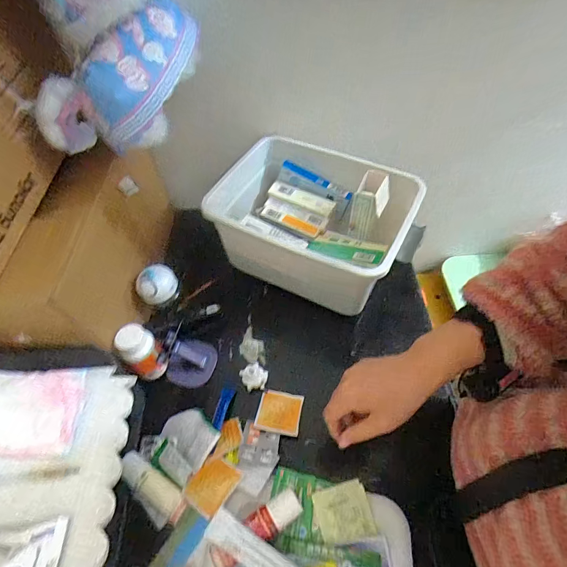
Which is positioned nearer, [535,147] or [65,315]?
[65,315]

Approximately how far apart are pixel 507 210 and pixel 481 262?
6.37 inches

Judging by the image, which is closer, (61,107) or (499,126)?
(61,107)

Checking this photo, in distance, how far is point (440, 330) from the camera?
393 millimetres

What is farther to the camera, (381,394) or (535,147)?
(535,147)

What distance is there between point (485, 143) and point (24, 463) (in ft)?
3.548

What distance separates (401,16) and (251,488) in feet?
2.763

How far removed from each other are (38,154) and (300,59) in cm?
59.4

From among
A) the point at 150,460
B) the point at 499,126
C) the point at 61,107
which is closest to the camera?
the point at 61,107

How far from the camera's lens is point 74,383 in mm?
448

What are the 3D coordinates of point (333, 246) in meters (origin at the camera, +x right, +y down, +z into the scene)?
(0.090, -0.067, 0.651)

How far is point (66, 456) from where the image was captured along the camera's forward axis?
41.3 centimetres

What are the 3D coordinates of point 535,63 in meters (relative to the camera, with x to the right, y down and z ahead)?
(0.499, -0.436, 0.716)

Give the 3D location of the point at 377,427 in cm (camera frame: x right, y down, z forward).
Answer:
(10.1, 15.5, 38.9)

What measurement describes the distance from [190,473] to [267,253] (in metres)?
0.343

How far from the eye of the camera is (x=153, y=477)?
499mm

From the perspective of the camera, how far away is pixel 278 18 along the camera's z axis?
0.661 m

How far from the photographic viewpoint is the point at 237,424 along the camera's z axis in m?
0.556

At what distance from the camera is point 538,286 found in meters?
0.344

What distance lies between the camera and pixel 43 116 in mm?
476

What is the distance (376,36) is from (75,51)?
23.45 inches

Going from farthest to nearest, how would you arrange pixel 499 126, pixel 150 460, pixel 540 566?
pixel 499 126 > pixel 150 460 > pixel 540 566

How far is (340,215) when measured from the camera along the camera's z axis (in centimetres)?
73.3
